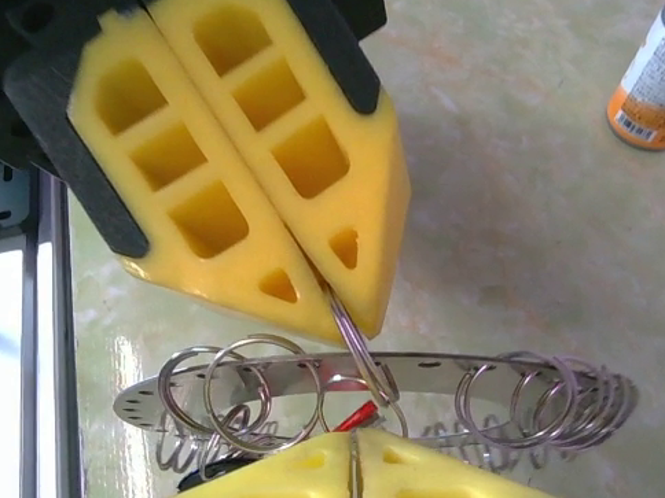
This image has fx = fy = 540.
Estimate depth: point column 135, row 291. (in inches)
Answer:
The camera is 12.7 in from point column 135, row 291.
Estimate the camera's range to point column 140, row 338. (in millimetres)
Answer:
About 310 mm.
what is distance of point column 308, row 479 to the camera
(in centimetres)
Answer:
7.3 cm or so.
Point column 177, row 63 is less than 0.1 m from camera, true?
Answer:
yes
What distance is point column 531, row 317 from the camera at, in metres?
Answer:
Its depth is about 0.304 m.
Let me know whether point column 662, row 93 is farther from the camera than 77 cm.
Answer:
no
